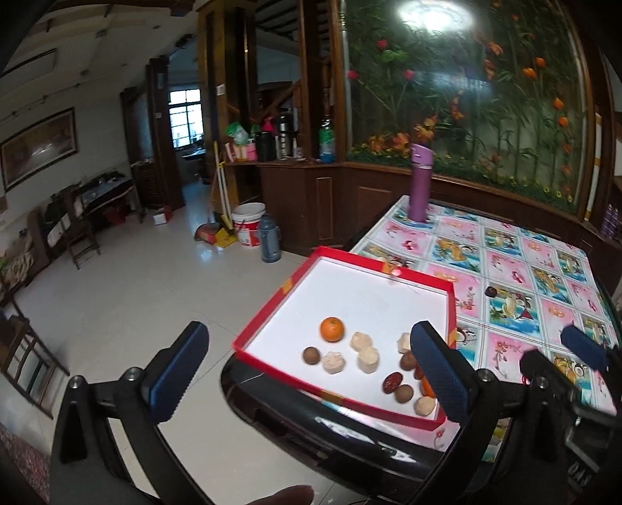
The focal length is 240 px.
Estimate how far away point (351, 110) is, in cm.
138.2
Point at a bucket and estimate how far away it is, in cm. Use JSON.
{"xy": [247, 214], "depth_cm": 192.9}
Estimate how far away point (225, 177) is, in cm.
201.5
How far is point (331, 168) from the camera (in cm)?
154.4
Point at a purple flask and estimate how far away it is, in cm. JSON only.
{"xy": [422, 156], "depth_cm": 54.9}
